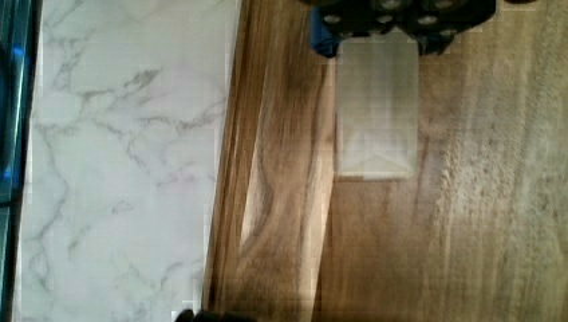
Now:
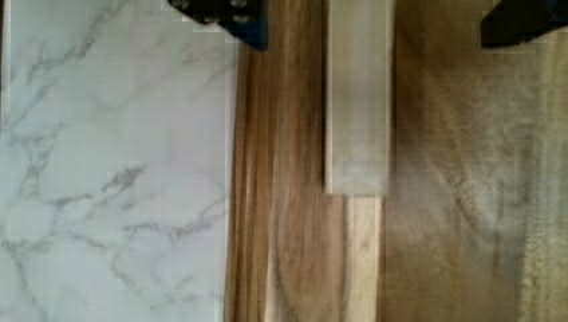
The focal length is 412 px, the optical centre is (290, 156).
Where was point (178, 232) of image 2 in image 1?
[184, 126]
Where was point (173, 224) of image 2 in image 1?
[180, 118]
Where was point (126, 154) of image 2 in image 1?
[146, 58]
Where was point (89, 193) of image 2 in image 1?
[112, 89]
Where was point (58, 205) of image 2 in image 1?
[85, 97]
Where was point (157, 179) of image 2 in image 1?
[170, 80]
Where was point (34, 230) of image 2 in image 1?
[63, 116]
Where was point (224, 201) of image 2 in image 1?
[224, 103]
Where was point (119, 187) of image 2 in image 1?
[138, 85]
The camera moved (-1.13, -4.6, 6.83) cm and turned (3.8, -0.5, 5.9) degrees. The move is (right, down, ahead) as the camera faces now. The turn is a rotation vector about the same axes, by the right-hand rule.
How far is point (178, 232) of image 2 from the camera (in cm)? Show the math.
In image 1: (184, 126)
Lens distortion: small
With the camera's turn undone = (184, 126) rotated by (-3.8, 0.5, -5.9) degrees = (187, 164)
Disparity in y = 164 − 232 = -68 px
Pixels from centre = 164 − 156 = 8 px
Depth = (focal length × move down − pixels from centre × move ahead) / disparity = (412 × (-4.6) − 8 × 6.83) / (-68) = (-1895.2 − 54.64) / (-68) = -1949.84 / (-68) = 28.7 cm
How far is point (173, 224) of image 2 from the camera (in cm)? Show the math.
In image 1: (180, 118)
Lens distortion: small
With the camera's turn undone = (180, 118) rotated by (-3.8, 0.5, -5.9) degrees = (182, 157)
Disparity in y = 157 − 224 = -67 px
Pixels from centre = 157 − 156 = 1 px
Depth = (focal length × move down − pixels from centre × move ahead) / disparity = (412 × (-4.6) − 1 × 6.83) / (-67) = (-1895.2 − 6.83) / (-67) = -1902.03 / (-67) = 28.4 cm
